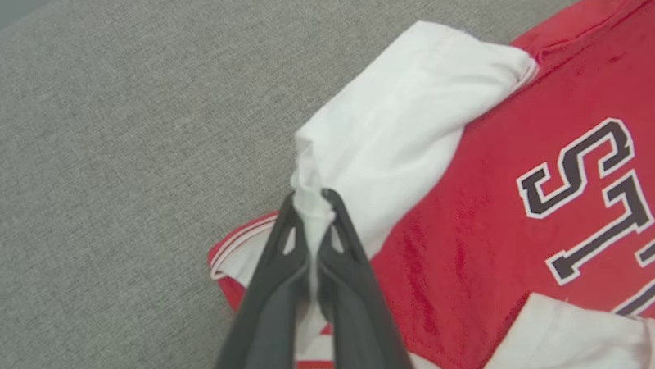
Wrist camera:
estimated 3D distance, the spot at [555, 216] to the spot at [119, 41]	25.8 centimetres.
range to the spot at [119, 41]	23.1 centimetres.
true distance the spot at [208, 349] to the spot at [494, 268]	13.6 centimetres.
